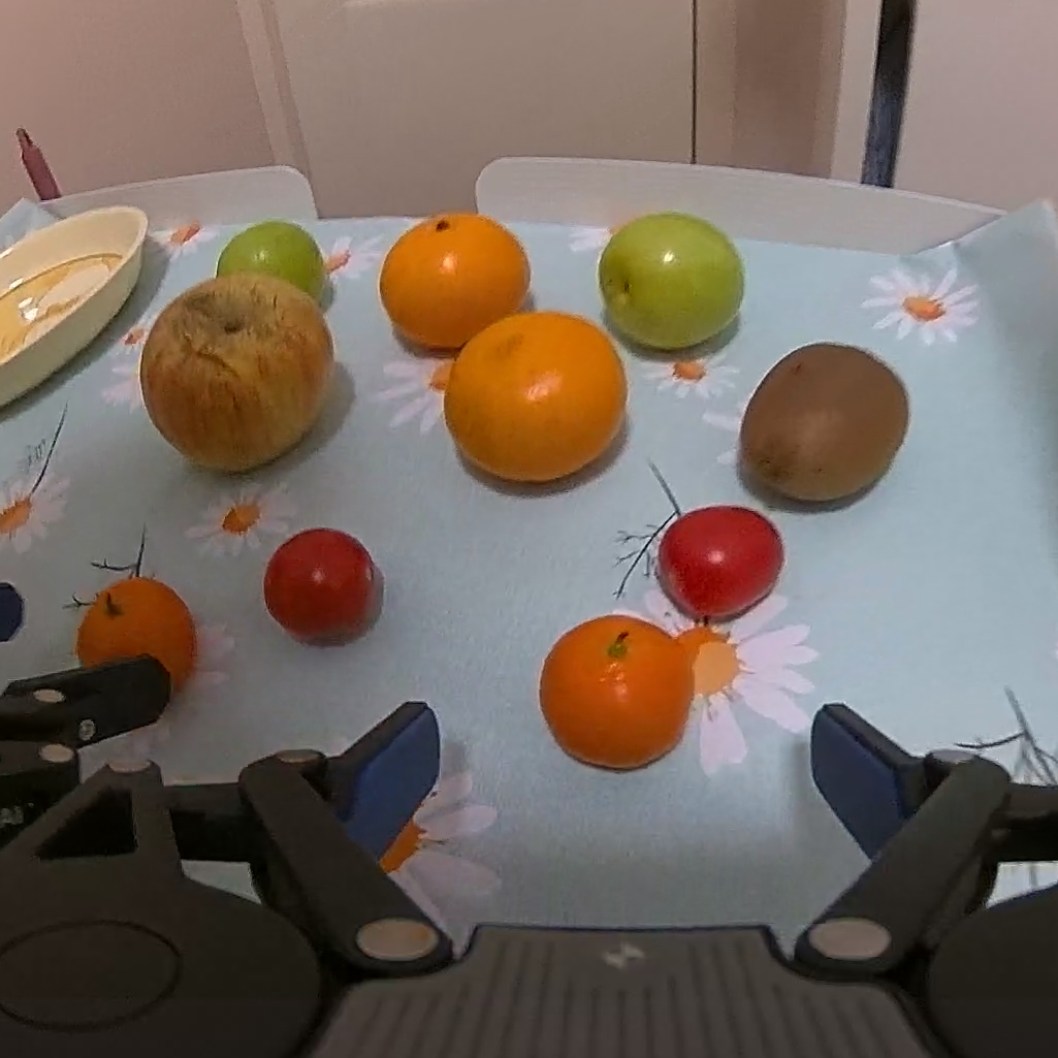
Before I do anything, I need to know how wide the green apple at <672, 279> is.
(A) 5.5 cm
(B) 2.6 cm
(C) 3.8 cm
(A) 5.5 cm
Which is more close to camera, the green apple at <672, 279> or the brown kiwi at <824, 421>?
(A) the brown kiwi
(B) the green apple
(A) the brown kiwi
Find the distance between the daisy-print cloth at <922, 562> and the camera.
(A) 37.1 cm
(B) 22.4 cm
(B) 22.4 cm
Grasp planning: width of the brown kiwi at <824, 421>?
(A) 8.0 cm
(B) 3.3 cm
(C) 2.1 cm
(D) 5.1 cm
(D) 5.1 cm
